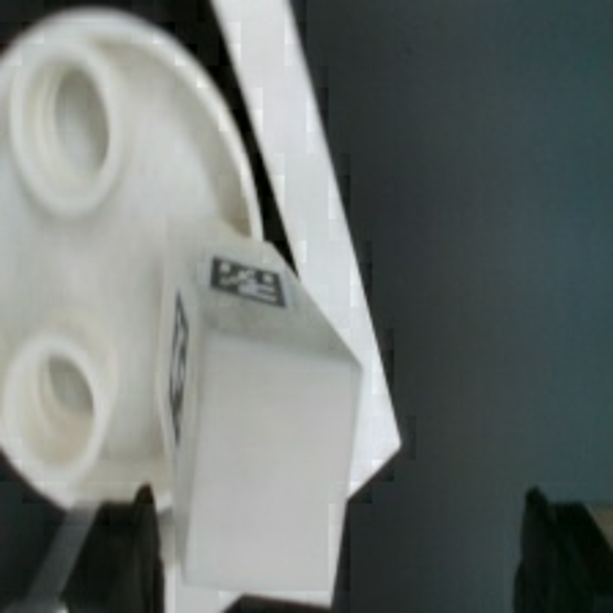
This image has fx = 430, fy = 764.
1. The long white rail at (307, 192) is how far from the camera?
(A) 3.0 in
(B) 5.9 in
(B) 5.9 in
2. Find the depth of point (395, 206).
(A) 3.7 in
(B) 1.8 in
(C) 7.3 in
(C) 7.3 in
3. For this image, determine the depth of the seat at (83, 261).
(A) 8.9 in
(B) 6.2 in
(C) 12.7 in
(B) 6.2 in
4. closer to camera: point (250, 510) or point (313, 149)?
(A) point (250, 510)
(B) point (313, 149)
(A) point (250, 510)
